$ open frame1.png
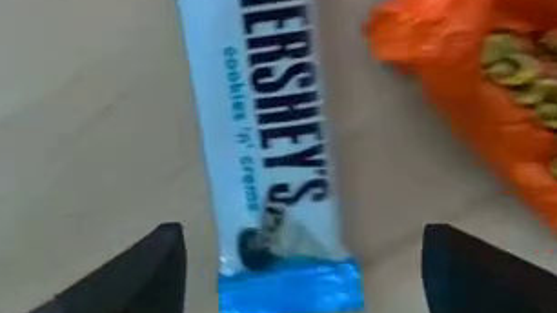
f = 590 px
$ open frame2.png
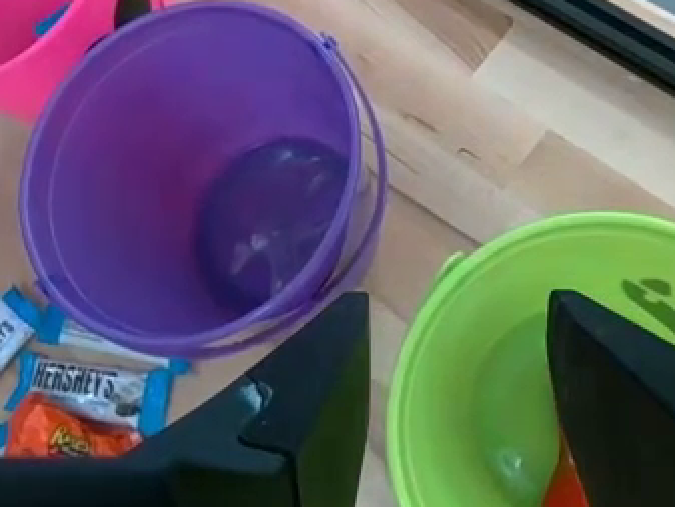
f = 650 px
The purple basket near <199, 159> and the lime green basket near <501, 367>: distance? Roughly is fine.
My estimate is 20 centimetres.

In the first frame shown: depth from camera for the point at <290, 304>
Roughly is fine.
Depth: 14 centimetres.

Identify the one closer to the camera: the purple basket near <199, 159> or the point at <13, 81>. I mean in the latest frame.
That's the point at <13, 81>.

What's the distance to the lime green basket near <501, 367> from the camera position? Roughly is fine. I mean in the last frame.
The camera is 32 centimetres from the lime green basket near <501, 367>.

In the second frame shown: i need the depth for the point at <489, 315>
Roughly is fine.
28 centimetres from the camera.

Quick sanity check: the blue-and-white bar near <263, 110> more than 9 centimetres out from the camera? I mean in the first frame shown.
Yes.

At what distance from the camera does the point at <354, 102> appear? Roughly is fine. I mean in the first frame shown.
Somewhere near 14 centimetres.

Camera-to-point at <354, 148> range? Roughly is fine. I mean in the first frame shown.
Looks like 14 centimetres.

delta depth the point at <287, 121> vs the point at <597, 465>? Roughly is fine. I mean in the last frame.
Roughly 27 centimetres farther from the camera.

